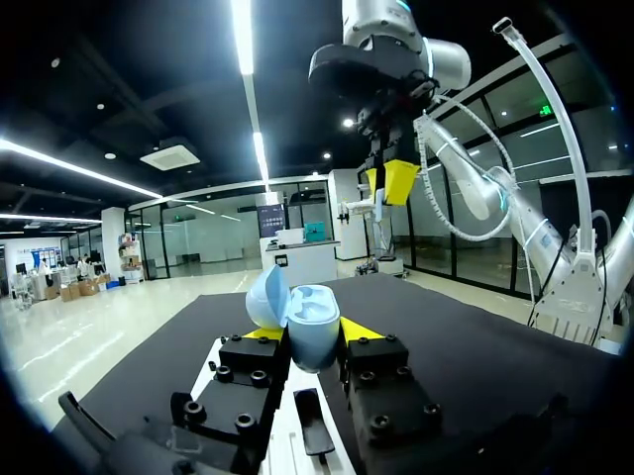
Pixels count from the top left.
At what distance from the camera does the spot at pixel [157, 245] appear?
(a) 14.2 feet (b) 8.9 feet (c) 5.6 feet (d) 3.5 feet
(a)
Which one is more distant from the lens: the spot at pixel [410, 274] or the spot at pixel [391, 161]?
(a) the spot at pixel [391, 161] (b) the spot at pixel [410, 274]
(b)
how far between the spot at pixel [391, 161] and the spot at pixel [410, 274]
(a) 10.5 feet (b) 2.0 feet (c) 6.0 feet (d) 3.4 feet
(a)
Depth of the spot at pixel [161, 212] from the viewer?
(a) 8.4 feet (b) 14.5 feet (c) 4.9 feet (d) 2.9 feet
(b)
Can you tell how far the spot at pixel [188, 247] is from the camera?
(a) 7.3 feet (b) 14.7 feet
(b)
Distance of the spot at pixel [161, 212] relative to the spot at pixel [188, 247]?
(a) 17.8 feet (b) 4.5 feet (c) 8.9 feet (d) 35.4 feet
(b)
